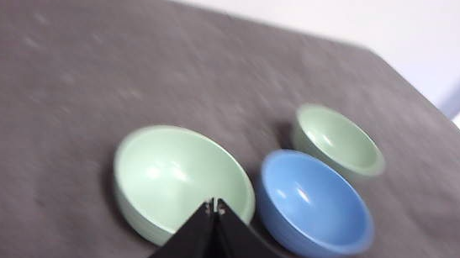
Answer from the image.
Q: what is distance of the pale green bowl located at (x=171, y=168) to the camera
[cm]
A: I'd say 41.7 cm.
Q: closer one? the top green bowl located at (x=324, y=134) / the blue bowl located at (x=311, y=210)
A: That would be the blue bowl.
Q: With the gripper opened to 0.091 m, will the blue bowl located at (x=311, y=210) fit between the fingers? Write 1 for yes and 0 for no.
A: 0
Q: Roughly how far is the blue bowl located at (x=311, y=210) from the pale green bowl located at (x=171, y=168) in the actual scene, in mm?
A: About 187 mm apart.
